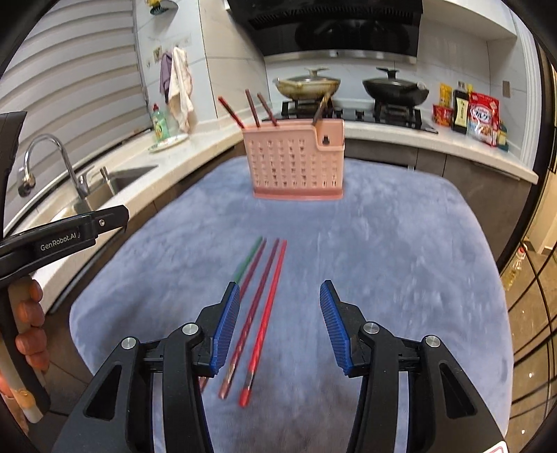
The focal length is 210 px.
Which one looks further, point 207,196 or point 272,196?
point 207,196

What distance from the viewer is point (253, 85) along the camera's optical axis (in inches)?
40.11

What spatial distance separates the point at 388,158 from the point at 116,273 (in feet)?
2.854

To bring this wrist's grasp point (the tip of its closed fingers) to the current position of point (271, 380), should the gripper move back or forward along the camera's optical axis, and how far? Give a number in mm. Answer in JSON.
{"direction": "forward", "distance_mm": 51}

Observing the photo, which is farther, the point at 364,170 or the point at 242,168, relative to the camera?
the point at 242,168

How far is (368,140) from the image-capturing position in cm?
67.3

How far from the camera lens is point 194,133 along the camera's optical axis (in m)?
0.900

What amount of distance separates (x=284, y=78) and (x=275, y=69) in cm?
8.8

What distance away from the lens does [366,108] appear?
3.342 ft

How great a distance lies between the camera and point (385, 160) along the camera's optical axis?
0.697 m

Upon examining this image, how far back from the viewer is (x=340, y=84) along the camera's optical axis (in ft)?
3.325

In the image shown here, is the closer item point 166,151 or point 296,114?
point 166,151

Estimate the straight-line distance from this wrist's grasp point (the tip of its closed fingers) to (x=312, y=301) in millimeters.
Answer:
133

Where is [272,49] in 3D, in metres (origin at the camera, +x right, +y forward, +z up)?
(-0.041, 0.915, 1.074)

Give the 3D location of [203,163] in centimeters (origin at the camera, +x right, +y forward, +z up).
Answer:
(-24.3, 63.0, 22.3)

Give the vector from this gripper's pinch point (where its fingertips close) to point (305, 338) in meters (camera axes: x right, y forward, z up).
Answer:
(0.026, 0.085, -0.076)

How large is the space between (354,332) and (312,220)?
0.298 meters

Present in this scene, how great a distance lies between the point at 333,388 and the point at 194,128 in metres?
1.073

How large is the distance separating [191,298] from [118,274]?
0.182m

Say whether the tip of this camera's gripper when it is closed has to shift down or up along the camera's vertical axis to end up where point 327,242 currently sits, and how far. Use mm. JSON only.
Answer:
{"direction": "up", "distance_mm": 24}

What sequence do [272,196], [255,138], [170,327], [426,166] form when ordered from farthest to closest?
[426,166]
[272,196]
[255,138]
[170,327]

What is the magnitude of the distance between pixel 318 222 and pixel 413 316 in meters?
0.214

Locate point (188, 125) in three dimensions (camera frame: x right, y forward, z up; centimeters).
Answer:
(-43.7, 87.9, 52.2)

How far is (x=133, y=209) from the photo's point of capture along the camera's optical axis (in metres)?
0.429

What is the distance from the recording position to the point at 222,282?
284 mm

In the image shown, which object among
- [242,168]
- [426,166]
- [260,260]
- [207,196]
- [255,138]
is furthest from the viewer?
[426,166]

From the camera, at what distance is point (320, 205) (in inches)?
15.79
